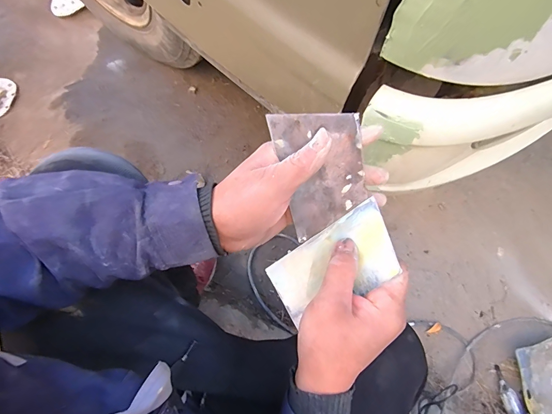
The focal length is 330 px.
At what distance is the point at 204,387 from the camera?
399 mm

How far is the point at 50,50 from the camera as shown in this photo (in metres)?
1.123

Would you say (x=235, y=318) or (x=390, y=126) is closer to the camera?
(x=390, y=126)

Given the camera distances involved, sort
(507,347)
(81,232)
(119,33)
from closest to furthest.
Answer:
1. (81,232)
2. (507,347)
3. (119,33)

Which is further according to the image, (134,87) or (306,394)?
(134,87)

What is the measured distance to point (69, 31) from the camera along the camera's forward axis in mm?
1140

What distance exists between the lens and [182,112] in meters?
1.023

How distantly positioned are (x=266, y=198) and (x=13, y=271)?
215 millimetres

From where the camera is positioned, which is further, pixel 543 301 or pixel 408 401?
pixel 543 301

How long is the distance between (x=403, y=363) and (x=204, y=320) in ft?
0.993

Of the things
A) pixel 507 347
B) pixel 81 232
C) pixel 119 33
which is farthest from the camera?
pixel 119 33

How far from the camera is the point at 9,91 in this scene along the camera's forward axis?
3.490 feet

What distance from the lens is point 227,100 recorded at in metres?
1.023

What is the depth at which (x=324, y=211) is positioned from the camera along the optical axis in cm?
32.5

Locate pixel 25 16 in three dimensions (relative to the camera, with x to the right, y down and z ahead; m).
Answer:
(-0.832, -0.628, 1.150)

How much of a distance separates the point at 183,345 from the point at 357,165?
293 mm

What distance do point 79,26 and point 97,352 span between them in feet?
3.855

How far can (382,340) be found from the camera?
0.273m

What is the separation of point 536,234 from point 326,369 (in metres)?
0.893

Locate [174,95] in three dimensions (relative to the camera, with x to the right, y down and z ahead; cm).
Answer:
(-31.6, -34.2, 106.3)

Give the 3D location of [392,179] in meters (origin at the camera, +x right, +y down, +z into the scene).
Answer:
(0.168, -0.038, 0.483)

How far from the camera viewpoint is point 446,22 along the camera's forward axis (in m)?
0.263

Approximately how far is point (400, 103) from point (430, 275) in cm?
63.3
